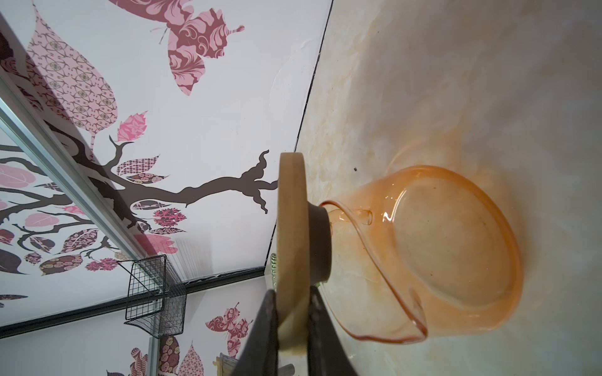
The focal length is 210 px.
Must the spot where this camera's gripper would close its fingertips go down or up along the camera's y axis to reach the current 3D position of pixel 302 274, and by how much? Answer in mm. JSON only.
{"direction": "up", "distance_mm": 19}

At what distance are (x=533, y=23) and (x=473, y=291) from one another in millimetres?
143

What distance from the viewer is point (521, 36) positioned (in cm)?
10.7

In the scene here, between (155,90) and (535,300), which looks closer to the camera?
(535,300)

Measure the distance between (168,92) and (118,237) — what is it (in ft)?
1.292

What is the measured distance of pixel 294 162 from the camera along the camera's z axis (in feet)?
0.296

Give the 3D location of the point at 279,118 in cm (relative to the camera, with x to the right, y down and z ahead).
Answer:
(-2.6, -11.7, 43.8)

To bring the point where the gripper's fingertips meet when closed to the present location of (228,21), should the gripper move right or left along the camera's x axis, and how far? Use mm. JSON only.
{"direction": "left", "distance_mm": 91}

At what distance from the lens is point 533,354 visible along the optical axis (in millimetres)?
112

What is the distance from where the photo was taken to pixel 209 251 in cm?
79.8

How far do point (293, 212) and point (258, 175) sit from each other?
18.98 inches

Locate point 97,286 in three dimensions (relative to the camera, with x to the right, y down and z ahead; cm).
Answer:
(-67.3, 35.2, 73.1)

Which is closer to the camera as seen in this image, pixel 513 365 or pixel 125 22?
pixel 513 365

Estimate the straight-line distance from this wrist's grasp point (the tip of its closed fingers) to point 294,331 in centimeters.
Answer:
2.3

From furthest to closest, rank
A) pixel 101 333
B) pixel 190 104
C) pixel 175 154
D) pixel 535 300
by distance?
1. pixel 101 333
2. pixel 175 154
3. pixel 190 104
4. pixel 535 300

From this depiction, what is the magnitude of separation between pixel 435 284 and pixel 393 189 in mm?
75

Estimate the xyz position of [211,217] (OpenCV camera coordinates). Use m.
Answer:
(-0.249, 0.114, 0.649)

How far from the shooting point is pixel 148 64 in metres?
0.321

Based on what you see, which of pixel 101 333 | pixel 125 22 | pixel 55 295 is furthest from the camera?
pixel 101 333

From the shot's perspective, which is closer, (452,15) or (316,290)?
(316,290)

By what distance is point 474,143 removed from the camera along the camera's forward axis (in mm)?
129

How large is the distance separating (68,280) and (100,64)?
0.709m

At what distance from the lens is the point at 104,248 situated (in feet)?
1.965

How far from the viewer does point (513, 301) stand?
0.116m

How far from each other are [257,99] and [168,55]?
150mm

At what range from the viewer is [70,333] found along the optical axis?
768mm

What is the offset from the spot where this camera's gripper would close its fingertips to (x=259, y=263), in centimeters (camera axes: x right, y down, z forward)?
(-15.3, 32.2, 89.8)
